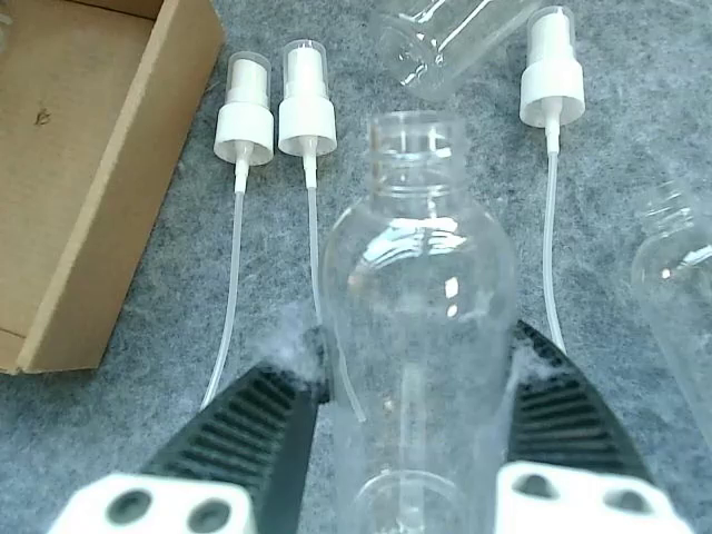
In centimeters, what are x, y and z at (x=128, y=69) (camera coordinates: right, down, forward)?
(-9.9, -8.6, 22.0)

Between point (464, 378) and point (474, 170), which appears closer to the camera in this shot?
point (464, 378)

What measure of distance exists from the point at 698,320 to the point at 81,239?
0.706 ft

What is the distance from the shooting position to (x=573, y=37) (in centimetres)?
19.3

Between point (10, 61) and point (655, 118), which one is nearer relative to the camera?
point (655, 118)

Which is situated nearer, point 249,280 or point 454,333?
point 454,333

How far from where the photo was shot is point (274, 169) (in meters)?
0.208

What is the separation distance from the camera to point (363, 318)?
0.368 ft

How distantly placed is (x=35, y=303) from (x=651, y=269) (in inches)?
9.50

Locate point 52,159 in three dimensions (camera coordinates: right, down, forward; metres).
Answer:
(-0.130, -0.046, 0.216)

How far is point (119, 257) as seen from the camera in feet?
0.615

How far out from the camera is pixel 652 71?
7.88 inches

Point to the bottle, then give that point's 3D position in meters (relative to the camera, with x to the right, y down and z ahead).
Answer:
[421, 334], at (0.014, 0.015, 0.109)

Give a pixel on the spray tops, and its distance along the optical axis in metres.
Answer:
(305, 100), 0.192 metres

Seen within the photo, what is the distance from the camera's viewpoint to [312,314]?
7.68 inches

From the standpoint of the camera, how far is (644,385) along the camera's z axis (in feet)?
0.589

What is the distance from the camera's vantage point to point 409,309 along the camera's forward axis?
10.9 cm

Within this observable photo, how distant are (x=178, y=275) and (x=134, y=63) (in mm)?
97

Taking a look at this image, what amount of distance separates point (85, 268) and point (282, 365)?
9.5 cm

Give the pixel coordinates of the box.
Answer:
[89, 167]
